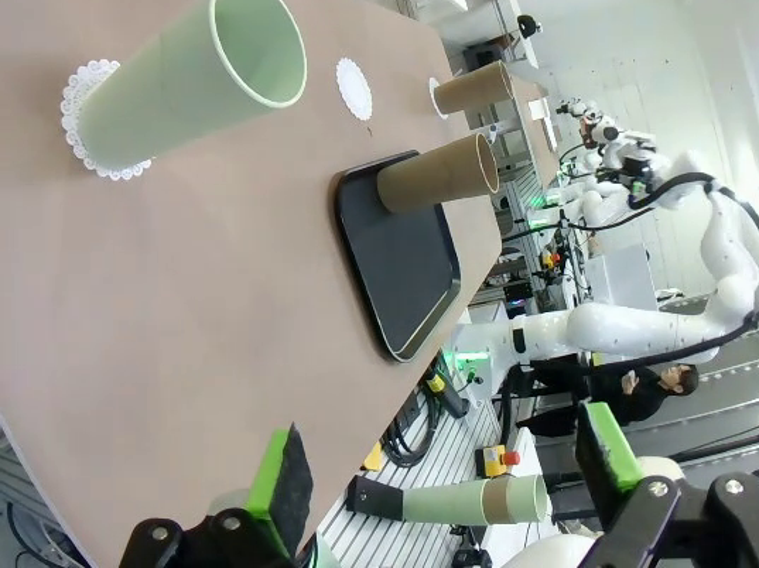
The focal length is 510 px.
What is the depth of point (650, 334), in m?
1.064
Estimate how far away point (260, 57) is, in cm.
30.9
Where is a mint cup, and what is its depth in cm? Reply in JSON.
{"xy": [199, 65], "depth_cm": 23.4}
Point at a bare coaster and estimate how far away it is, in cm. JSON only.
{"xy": [355, 88], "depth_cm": 71.8}
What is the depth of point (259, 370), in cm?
42.6
